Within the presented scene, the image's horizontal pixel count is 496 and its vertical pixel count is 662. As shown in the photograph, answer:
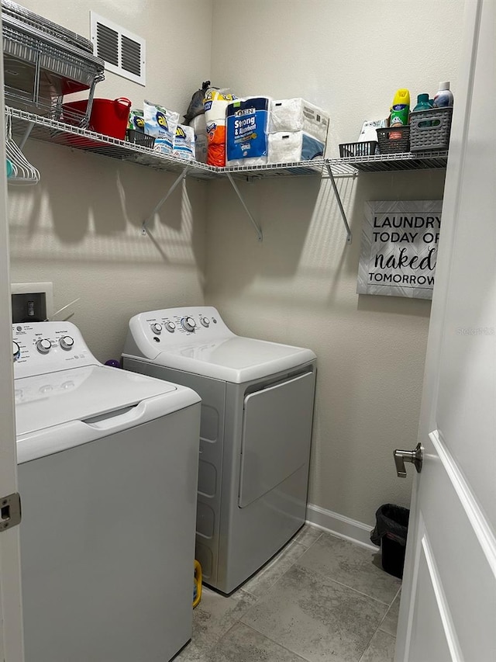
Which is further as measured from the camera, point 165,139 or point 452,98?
point 165,139

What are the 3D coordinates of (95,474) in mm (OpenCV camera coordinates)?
(-397, 374, 1230)

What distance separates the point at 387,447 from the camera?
2.21m

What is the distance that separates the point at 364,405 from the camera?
224cm

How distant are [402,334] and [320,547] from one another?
1095 millimetres

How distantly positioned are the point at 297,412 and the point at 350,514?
24.3 inches

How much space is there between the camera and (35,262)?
1813 millimetres

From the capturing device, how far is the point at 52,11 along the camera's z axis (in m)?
1.74

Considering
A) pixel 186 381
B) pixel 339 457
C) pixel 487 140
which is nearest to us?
pixel 487 140

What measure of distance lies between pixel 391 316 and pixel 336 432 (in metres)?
0.64

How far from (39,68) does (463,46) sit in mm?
1154

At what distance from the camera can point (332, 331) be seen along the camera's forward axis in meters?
2.30

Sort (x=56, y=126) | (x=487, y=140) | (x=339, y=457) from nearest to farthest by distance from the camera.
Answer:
1. (x=487, y=140)
2. (x=56, y=126)
3. (x=339, y=457)

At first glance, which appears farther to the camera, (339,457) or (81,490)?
(339,457)

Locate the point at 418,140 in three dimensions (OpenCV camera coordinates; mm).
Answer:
(606, -676, 1674)

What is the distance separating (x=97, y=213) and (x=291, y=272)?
3.15 feet

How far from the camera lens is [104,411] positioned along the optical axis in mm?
1310

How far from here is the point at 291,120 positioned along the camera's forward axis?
2.02 metres

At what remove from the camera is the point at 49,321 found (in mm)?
1818

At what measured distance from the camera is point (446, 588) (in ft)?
2.58

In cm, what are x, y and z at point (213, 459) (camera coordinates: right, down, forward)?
(-14, 51, 188)

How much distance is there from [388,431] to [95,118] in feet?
5.89

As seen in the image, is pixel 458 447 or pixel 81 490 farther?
pixel 81 490
